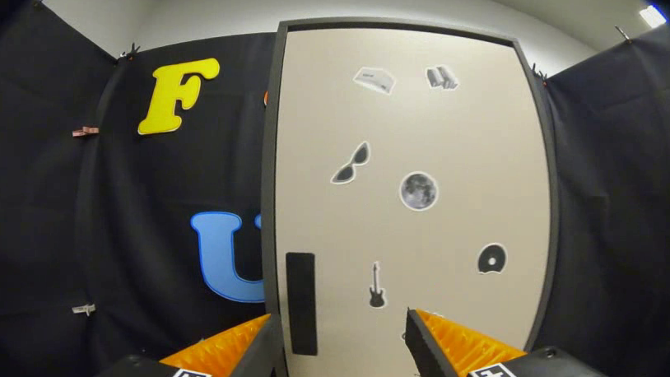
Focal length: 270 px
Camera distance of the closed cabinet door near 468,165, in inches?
Roughly 11.3 inches.
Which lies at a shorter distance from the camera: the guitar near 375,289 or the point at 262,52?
The guitar near 375,289 sits closer.
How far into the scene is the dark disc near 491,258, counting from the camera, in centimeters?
About 27.5 centimeters from the camera.
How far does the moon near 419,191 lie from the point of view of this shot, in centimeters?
The depth is 29.0 centimeters.
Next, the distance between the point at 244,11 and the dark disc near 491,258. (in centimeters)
Estimated: 137.8 centimeters.
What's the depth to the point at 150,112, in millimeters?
Roughly 757 millimeters.
